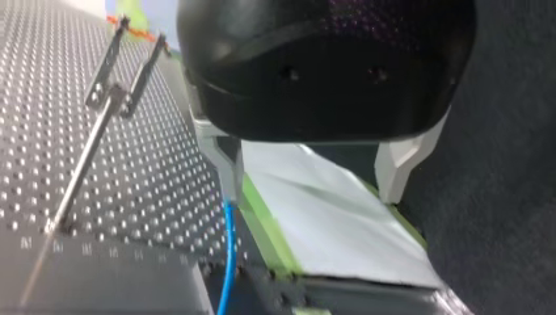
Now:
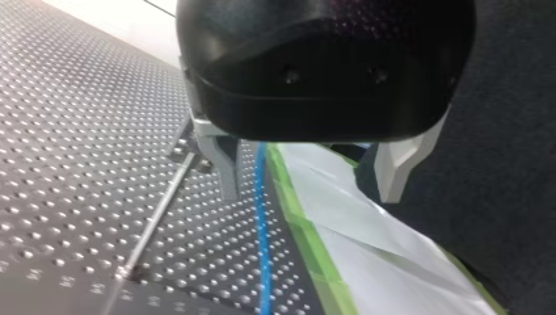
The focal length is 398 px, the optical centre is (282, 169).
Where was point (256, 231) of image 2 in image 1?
[186, 177]
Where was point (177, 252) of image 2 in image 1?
[106, 202]
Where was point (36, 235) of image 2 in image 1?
out of view
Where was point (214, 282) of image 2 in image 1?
[146, 228]
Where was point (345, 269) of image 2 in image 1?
[274, 206]
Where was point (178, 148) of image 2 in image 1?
[94, 96]
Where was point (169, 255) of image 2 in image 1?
[98, 205]
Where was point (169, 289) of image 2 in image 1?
[101, 238]
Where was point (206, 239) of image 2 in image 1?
[135, 188]
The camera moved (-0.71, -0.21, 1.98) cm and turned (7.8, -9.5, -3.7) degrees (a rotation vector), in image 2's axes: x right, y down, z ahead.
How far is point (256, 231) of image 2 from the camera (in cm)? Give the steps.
Same point in image 1: (186, 177)
Lens distortion: small
Without the rotation = (186, 177) rotated by (-7.8, 9.5, 3.7) degrees = (251, 227)
Disparity in x = 251 - 256 = -5 px, too small to triangulate
Depth by eye ≈ 45.7 cm
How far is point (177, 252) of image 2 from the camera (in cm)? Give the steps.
Same point in image 1: (106, 202)
Lens distortion: small
Without the rotation = (106, 202) rotated by (-7.8, 9.5, 3.7) degrees = (174, 245)
Disparity in y = 245 - 252 = -7 px, too small to triangulate
Depth by eye ≈ 35.2 cm
